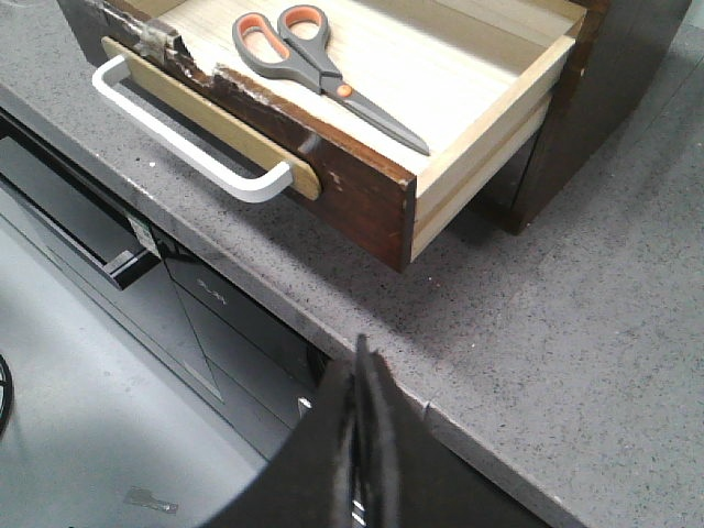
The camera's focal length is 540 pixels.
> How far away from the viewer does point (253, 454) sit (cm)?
125.2 cm
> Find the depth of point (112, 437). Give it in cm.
127.5 cm
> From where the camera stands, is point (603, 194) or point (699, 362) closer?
Point (699, 362)
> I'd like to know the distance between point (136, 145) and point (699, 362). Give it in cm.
50.9 cm
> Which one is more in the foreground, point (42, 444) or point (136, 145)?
Point (136, 145)
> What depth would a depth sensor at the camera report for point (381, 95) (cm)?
39.0 cm
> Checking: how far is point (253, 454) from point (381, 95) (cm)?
106.6 cm
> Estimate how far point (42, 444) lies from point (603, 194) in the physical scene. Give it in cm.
131.5 cm
